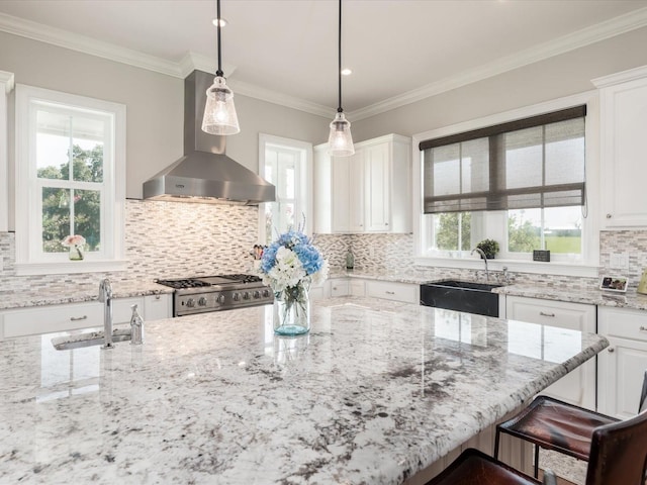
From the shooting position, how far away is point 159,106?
358cm

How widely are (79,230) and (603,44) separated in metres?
4.40

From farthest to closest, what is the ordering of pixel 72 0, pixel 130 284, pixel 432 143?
pixel 432 143
pixel 130 284
pixel 72 0

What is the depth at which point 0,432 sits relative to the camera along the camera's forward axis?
81 centimetres

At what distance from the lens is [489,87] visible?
12.0ft

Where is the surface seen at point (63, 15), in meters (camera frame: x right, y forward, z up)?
(-1.85, 2.82, 1.61)

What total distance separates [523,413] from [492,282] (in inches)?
92.3

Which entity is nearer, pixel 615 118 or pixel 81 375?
pixel 81 375

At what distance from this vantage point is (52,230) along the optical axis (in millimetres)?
3186

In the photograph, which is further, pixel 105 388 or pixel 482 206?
pixel 482 206

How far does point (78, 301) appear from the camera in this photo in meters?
2.72

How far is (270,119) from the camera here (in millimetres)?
4348

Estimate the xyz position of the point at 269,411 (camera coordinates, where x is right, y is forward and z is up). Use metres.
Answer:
(-0.13, 0.92, -0.39)

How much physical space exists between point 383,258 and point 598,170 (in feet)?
7.60

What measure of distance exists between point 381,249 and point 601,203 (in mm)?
2341

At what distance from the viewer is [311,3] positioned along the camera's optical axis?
8.72 feet

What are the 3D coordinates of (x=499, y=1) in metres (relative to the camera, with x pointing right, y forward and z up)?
(1.17, 2.63, 1.60)

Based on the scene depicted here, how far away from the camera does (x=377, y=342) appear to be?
1.51 m

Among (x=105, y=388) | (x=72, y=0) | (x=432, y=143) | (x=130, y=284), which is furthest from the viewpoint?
(x=432, y=143)

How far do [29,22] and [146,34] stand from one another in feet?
2.60

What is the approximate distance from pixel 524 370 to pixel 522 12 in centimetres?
265

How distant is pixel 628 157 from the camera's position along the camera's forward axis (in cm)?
265
